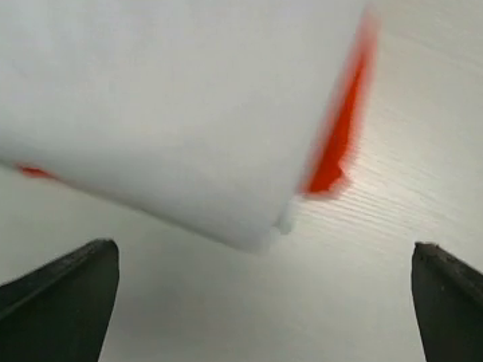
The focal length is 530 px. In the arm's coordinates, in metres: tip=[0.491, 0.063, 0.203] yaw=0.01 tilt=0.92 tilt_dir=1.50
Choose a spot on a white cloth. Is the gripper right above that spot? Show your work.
White cloth: at (128, 31)
Going straight down, the gripper lands at: (244, 232)
Error right in the picture ~ -0.064 m
Error up in the picture ~ 0.109 m
Picture right, in the arm's axes = (cos(yaw), sin(yaw)) = (cos(0.01), sin(0.01)) = (1.000, 0.010)
Picture up, in the arm's axes = (-sin(yaw), cos(yaw)) = (-0.010, 1.000)
Move = error right * picture right + error up * picture up = -0.064 * (1.000, 0.010) + 0.109 * (-0.010, 1.000) = (-0.065, 0.108) m
Target = tip + move = (0.491, 0.063) + (-0.065, 0.108) = (0.426, 0.171) m
Length of the move = sqrt((-0.065)**2 + 0.108**2) = 0.126 m
Lined up (within 0.02 m)? 0.126 >= 0.02, so no
